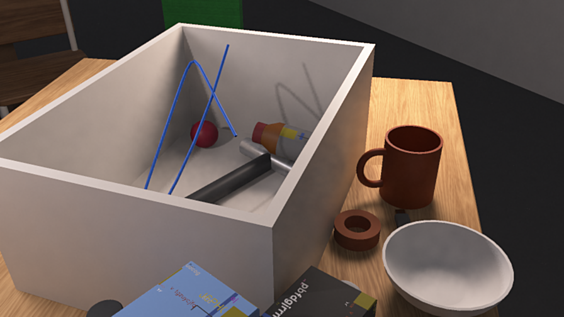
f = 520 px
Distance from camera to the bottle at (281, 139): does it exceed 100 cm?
No.
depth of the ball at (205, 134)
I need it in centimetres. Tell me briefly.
Depth: 77.0 cm.
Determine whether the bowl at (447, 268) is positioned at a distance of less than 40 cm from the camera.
No.
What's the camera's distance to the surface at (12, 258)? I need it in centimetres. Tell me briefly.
52.9 cm, roughly.
